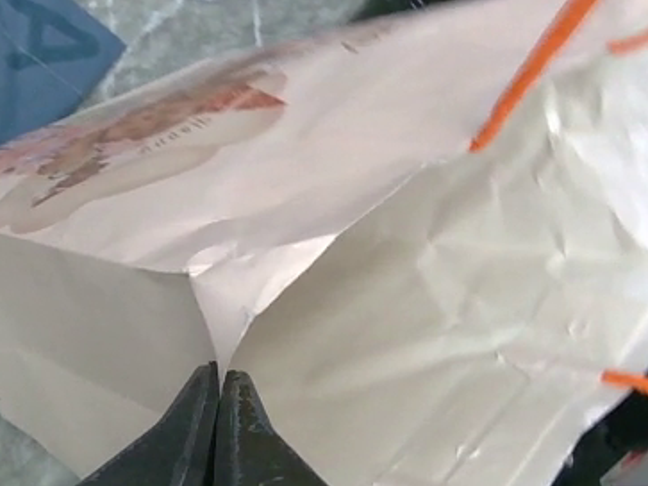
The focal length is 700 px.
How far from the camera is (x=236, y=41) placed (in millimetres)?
495

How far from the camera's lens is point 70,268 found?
0.169 m

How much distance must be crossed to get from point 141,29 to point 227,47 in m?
0.061

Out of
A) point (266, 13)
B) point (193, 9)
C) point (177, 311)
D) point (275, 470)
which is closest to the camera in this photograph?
point (275, 470)

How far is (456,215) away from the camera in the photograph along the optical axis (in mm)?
282

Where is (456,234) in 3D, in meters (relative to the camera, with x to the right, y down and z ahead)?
(0.051, -0.003, 0.283)

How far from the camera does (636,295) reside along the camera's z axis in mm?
280

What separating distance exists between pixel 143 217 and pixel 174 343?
0.114 ft

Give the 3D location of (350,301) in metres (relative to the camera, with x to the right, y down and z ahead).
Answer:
(0.010, 0.022, 0.267)

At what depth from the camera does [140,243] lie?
15.6 centimetres

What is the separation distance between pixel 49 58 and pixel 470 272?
28.5 cm

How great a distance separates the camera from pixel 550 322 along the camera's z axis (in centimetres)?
27.8

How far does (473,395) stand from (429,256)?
0.184 ft

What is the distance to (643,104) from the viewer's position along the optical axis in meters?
0.278

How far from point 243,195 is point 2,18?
1.038 feet

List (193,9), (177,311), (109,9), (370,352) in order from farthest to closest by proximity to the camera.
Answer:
(193,9) → (109,9) → (370,352) → (177,311)

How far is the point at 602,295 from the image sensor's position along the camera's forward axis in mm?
281

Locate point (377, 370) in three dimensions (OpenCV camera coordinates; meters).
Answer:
(0.020, 0.048, 0.262)

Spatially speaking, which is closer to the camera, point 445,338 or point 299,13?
point 445,338

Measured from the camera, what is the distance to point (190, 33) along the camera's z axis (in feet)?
1.562

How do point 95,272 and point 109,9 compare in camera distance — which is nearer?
point 95,272

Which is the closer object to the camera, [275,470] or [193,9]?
[275,470]

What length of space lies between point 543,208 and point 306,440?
0.131 metres
